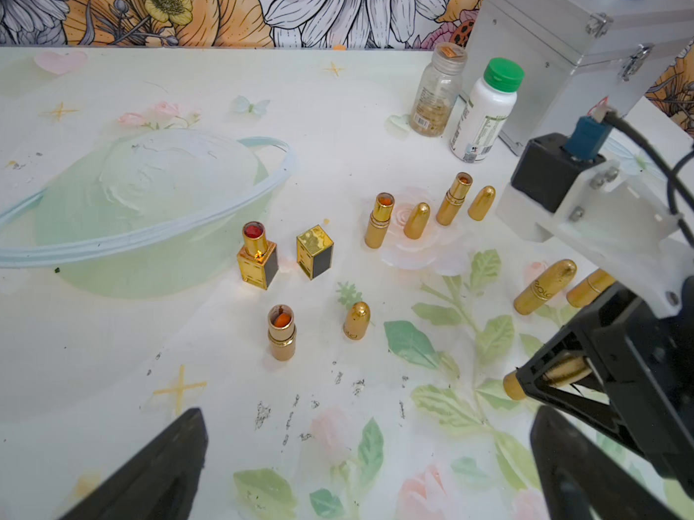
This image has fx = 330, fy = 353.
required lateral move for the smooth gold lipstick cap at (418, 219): Right.
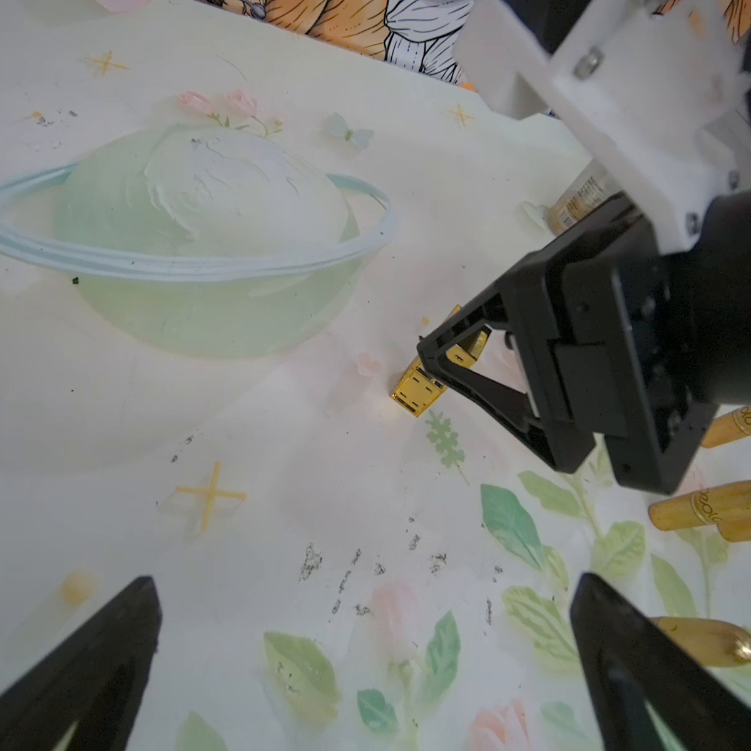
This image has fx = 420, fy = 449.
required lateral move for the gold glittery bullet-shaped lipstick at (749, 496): Right.
